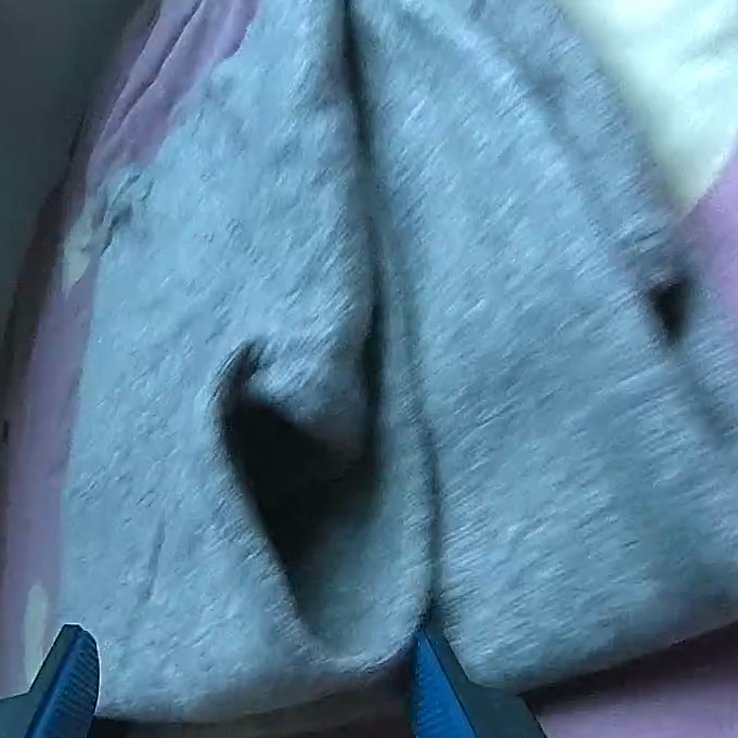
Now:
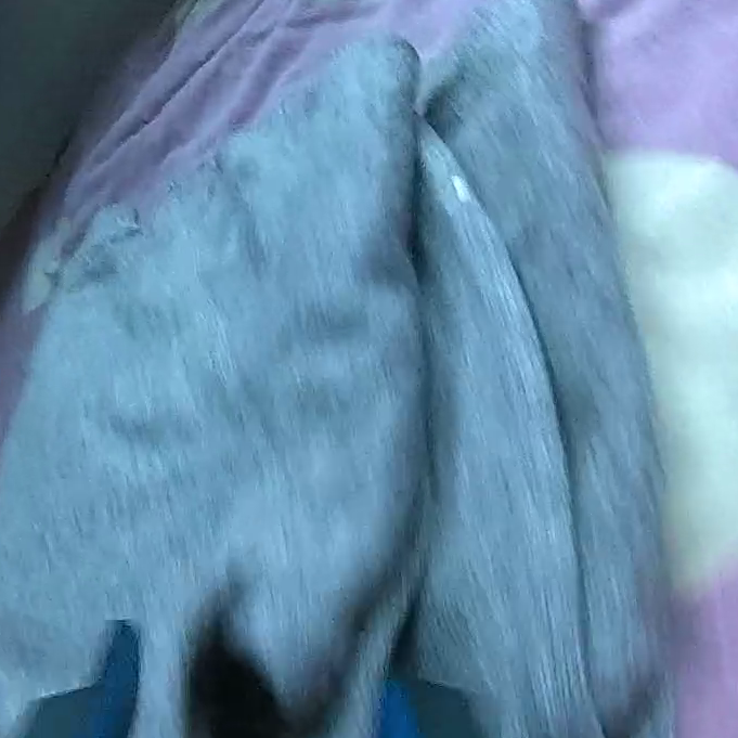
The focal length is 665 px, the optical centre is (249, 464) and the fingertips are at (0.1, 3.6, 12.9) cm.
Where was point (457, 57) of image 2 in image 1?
out of view
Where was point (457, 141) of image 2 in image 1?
out of view
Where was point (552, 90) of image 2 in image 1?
out of view
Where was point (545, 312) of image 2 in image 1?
[502, 37]
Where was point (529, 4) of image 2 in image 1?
out of view
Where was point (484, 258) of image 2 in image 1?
[446, 26]
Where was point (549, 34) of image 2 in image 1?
out of view
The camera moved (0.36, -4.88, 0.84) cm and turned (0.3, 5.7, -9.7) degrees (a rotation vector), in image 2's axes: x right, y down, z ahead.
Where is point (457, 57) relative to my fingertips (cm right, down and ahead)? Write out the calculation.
Same point in image 1: out of view, so can't triangulate
Depth ≈ 14.4 cm
Right of the camera ≈ 5.5 cm
Down from the camera ≈ -10.6 cm
Offset = (right, down, depth) - fingertips = (5.5, -10.6, 14.4) - (0.1, 3.6, 12.9) = (5.4, -14.2, 1.5) cm
Would closing now pinch that exact spot? no
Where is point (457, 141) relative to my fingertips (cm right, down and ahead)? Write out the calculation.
Same point in image 1: out of view, so can't triangulate
Depth ≈ 13.9 cm
Right of the camera ≈ 5.0 cm
Down from the camera ≈ -7.7 cm
Offset = (right, down, depth) - fingertips = (5.0, -7.7, 13.9) - (0.1, 3.6, 12.9) = (4.9, -11.3, 1.0) cm
Would closing now pinch that exact spot? no
